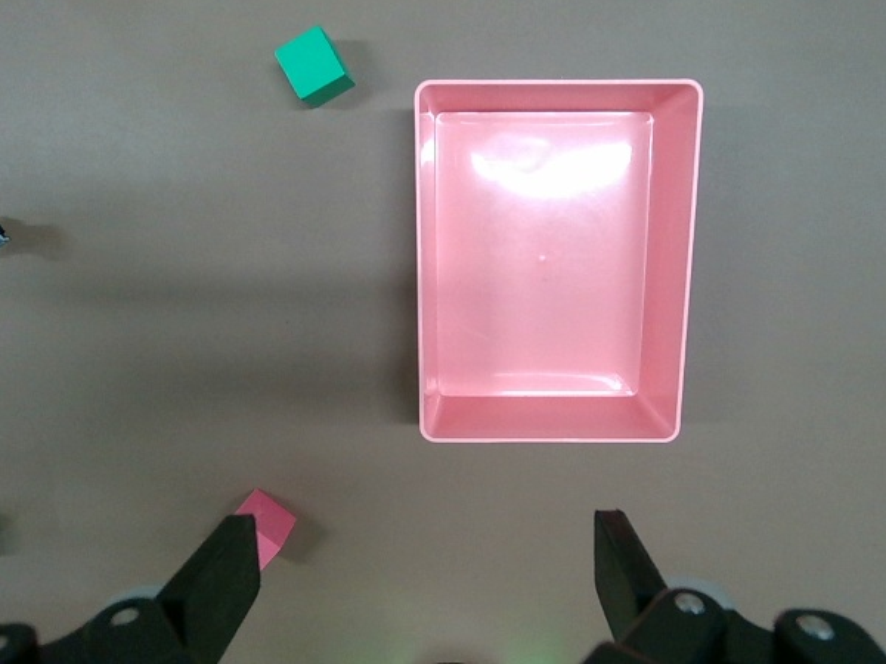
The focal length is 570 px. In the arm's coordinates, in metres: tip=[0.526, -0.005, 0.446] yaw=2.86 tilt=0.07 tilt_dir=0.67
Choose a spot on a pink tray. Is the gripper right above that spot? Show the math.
Pink tray: at (681, 250)
Spot straight below the gripper: (467, 293)
Error right in the picture ≈ 0.196 m
Error up in the picture ≈ 0.049 m
Picture right, in the arm's axes = (cos(yaw), sin(yaw)) = (cos(2.86), sin(2.86)) = (-0.961, 0.278)
Picture up, in the arm's axes = (-sin(yaw), cos(yaw)) = (-0.278, -0.961)
Move = error right · picture right + error up · picture up = 0.196 · (-0.961, 0.278) + 0.049 · (-0.278, -0.961) = (-0.202, 0.007) m
Target = tip + move = (0.526, -0.005) + (-0.202, 0.007) = (0.324, 0.002) m
Length of the move = √((-0.202)² + 0.007²) = 0.202 m
Lined up (within 0.02 m)? 0.202 ≥ 0.02, so no
